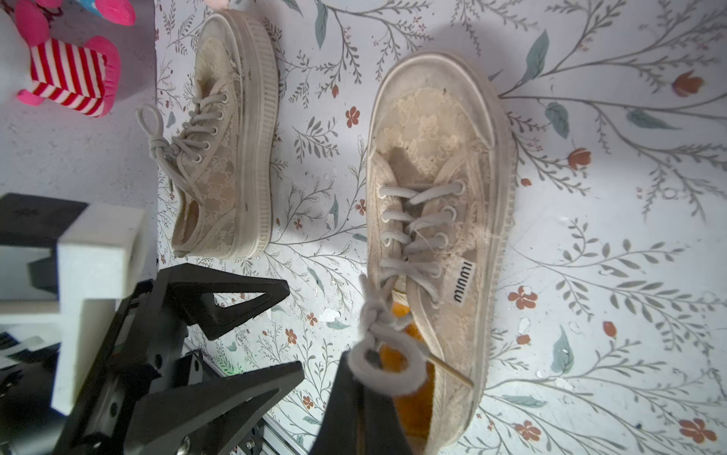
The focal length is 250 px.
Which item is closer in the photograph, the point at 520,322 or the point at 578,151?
the point at 578,151

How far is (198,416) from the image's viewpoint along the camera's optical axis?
0.12m

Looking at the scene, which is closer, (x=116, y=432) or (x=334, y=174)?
(x=116, y=432)

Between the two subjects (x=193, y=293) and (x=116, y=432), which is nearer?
(x=116, y=432)

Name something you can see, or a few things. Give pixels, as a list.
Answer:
- insole [413, 401]

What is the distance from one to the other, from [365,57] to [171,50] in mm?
350

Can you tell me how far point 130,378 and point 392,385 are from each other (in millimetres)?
150

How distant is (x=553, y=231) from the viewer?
17.1cm

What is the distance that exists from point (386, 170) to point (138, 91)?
1.778ft

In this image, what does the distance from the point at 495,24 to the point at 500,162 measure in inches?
3.87

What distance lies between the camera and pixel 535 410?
0.19 meters

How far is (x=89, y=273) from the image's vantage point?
0.10m

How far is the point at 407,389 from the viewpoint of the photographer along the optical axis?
0.255 feet

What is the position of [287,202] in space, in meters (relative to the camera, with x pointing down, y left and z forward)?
(-0.022, 0.085, 0.296)

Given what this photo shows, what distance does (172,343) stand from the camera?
0.16 meters

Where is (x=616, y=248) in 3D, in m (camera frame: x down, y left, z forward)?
(0.015, -0.158, 0.156)

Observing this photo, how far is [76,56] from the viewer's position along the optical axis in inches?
13.62

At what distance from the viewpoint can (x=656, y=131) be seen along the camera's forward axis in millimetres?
143
